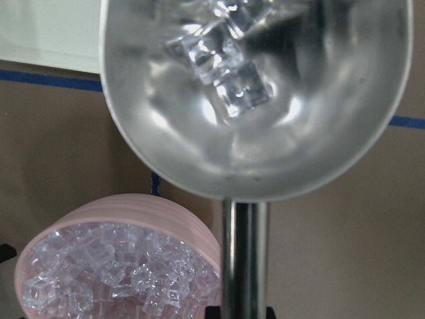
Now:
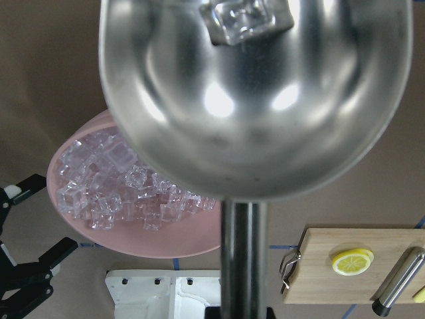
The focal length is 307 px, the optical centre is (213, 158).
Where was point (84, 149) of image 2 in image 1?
[61, 241]
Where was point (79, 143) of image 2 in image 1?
[57, 234]
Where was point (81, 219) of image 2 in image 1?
[44, 316]
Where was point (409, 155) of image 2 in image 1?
[410, 276]
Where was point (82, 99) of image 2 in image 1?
[74, 186]
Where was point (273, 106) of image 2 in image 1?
hidden
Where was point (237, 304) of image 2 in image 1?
on the gripper
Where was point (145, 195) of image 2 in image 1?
[121, 293]
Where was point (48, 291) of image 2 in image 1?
out of view
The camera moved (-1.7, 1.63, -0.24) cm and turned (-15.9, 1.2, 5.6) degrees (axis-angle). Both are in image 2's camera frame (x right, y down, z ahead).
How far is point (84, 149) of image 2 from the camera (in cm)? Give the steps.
In image 1: (61, 241)
Lens distortion: small
Without the rotation = (61, 241) rotated by (15.9, -1.2, -5.6) degrees = (64, 169)
Parallax in x = 64 − 84 = -20 px
Pixels from centre = 64 − 213 = -149 px
Depth = (focal length × move right − pixels from centre × move ahead) / parallax = (307 × (-1.7) − (-149) × (-0.24)) / (-20) = (-521.9 − 35.76) / (-20) = -557.66 / (-20) = 27.9 cm
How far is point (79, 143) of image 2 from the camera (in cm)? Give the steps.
In image 1: (57, 234)
Lens distortion: small
Without the rotation = (57, 234) rotated by (15.9, -1.2, -5.6) degrees = (58, 162)
Parallax in x = 58 − 79 = -21 px
Pixels from centre = 58 − 213 = -155 px
Depth = (focal length × move right − pixels from centre × move ahead) / parallax = (307 × (-1.7) − (-155) × (-0.24)) / (-21) = (-521.9 − 37.2) / (-21) = -559.1 / (-21) = 26.6 cm
